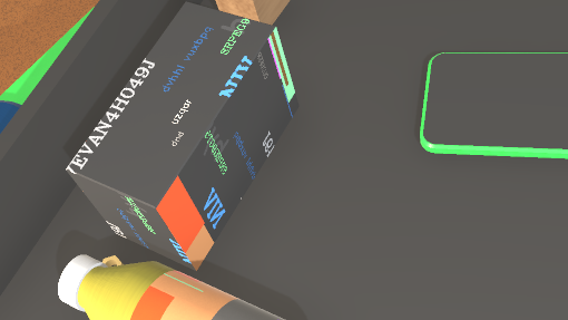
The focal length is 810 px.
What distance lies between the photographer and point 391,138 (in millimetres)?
501

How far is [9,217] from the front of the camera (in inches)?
18.85

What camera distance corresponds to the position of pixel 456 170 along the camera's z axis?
48.1cm

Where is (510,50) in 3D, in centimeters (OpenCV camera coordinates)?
(13.9, -6.7, 51.9)

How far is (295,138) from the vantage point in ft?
1.688

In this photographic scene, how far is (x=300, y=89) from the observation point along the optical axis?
535mm

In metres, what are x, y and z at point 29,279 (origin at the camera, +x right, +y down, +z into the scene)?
(-0.161, 0.075, 0.495)

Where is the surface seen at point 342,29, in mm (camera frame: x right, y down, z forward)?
(39, -88, 556)

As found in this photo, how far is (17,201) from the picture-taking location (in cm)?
48.1

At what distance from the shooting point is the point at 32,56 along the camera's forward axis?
1.916m

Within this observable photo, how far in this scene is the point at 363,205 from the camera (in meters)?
0.479

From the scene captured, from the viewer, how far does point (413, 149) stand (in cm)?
49.4
